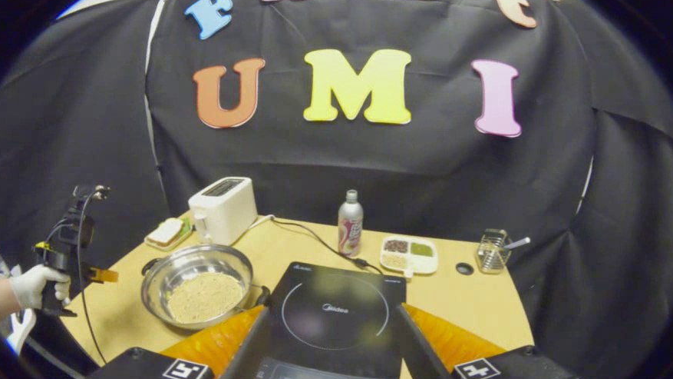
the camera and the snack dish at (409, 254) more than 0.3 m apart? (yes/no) Yes
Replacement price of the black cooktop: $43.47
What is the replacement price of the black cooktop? $43.47
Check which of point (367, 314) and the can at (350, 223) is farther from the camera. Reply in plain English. It would be the can at (350, 223).
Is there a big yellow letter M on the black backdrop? Yes, a big yellow letter M is on the black backdrop.
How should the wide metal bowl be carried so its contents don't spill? Keep it level, with a firm grip.
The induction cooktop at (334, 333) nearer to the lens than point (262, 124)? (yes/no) Yes
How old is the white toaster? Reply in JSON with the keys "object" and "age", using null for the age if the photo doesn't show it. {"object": "white toaster", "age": null}
